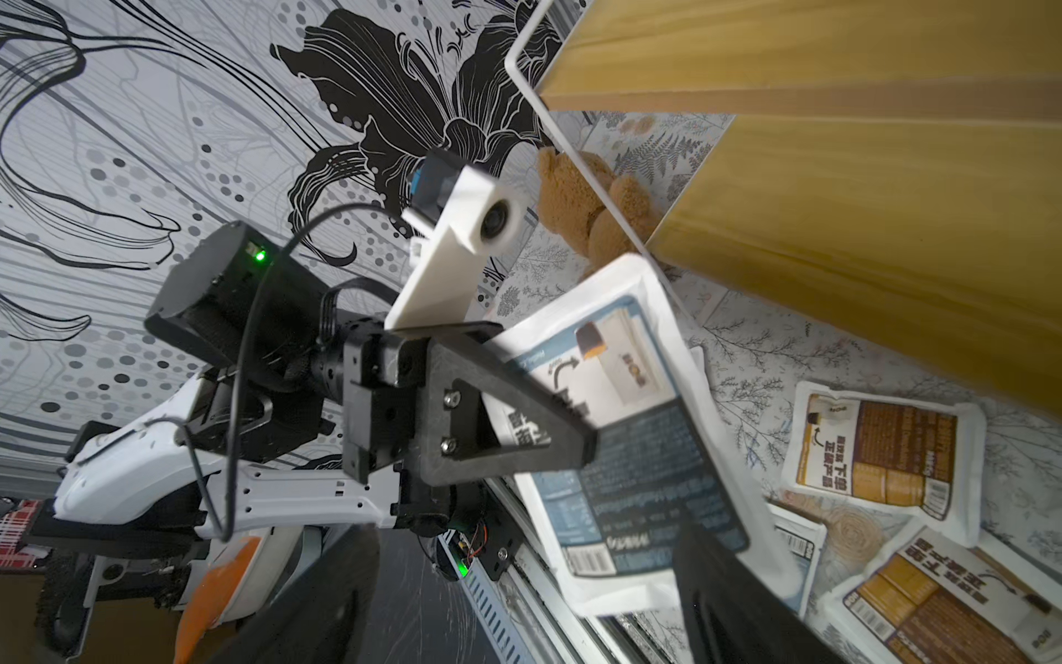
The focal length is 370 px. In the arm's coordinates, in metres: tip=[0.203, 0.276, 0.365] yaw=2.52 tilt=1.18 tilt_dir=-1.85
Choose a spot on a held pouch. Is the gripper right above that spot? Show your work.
Held pouch: pixel (644, 403)
Spot straight below the gripper: (648, 564)
Offset right in the picture ≈ 0.020 m
Offset up in the picture ≈ 0.048 m
Picture right, in the arm's axes = (cos(yaw), sin(yaw)) = (cos(2.52), sin(2.52)) = (-0.813, 0.582)
Picture up, in the arm's axes = (-sin(yaw), cos(yaw)) = (-0.582, -0.813)
Move = offset right × picture right + offset up × picture up = 0.020 × (-0.813, 0.582) + 0.048 × (-0.582, -0.813) = (-0.044, -0.027) m
New position = tip + move = (0.203, 0.276) + (-0.044, -0.027) = (0.159, 0.249) m
Distance to move = √((-0.044)² + (-0.027)²) = 0.052 m
Lined up (within 0.02 m)? 0.052 ≥ 0.02, so no
